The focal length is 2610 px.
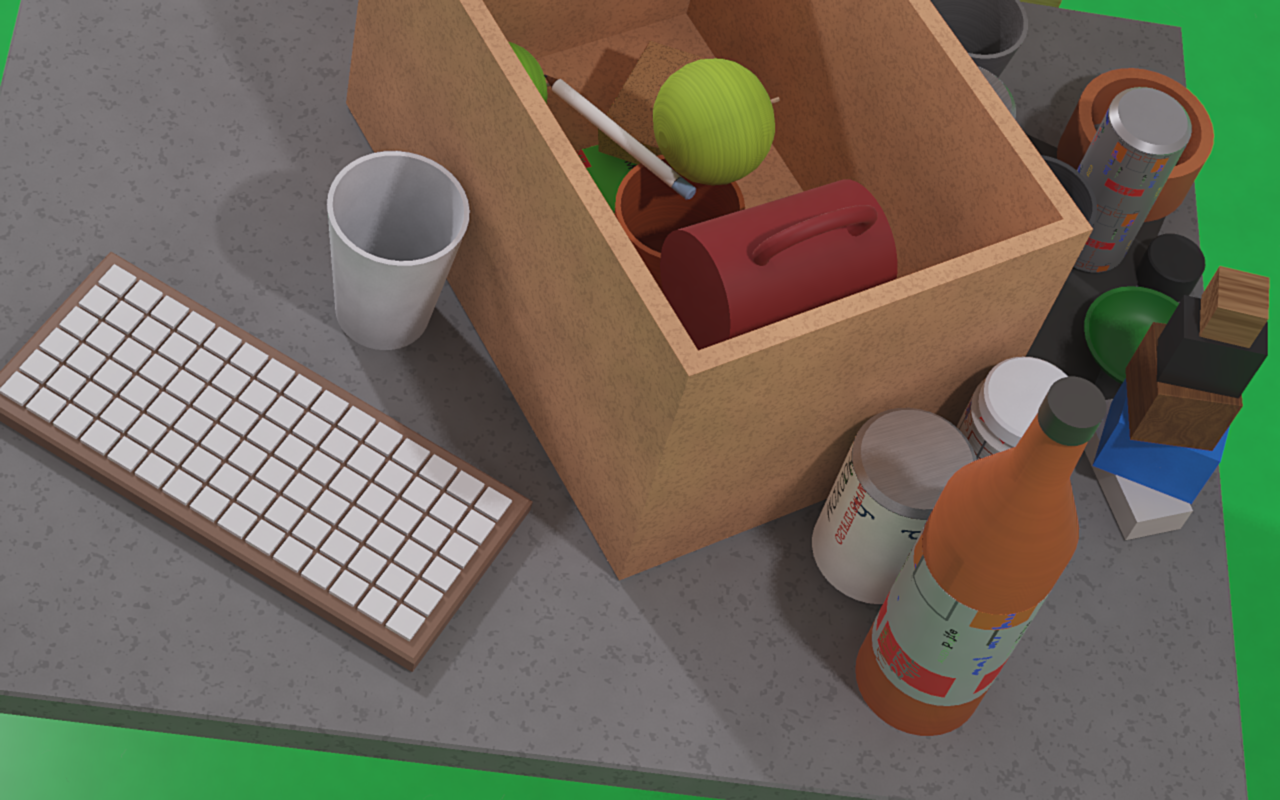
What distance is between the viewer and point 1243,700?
2619 millimetres

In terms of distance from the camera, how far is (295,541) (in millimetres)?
1486

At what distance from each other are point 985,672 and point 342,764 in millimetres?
1091

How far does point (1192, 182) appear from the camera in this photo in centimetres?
173.3

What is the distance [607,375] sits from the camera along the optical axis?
1.440 meters

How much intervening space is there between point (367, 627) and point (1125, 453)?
1.547ft

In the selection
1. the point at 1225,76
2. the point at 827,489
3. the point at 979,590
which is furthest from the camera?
the point at 1225,76

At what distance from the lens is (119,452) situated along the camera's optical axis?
58.96 inches

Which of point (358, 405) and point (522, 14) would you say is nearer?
point (358, 405)

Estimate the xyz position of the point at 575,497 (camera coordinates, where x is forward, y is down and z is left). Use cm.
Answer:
(154.5, 5.8, 3.8)

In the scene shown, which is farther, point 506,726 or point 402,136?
point 402,136

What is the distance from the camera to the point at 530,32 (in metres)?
1.697

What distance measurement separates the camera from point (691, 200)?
1.578 meters

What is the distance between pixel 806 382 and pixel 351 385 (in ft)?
0.992

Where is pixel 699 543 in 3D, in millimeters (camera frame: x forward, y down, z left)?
(1539, 85, -35)

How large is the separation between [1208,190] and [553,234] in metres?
1.693

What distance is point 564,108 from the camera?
5.598ft
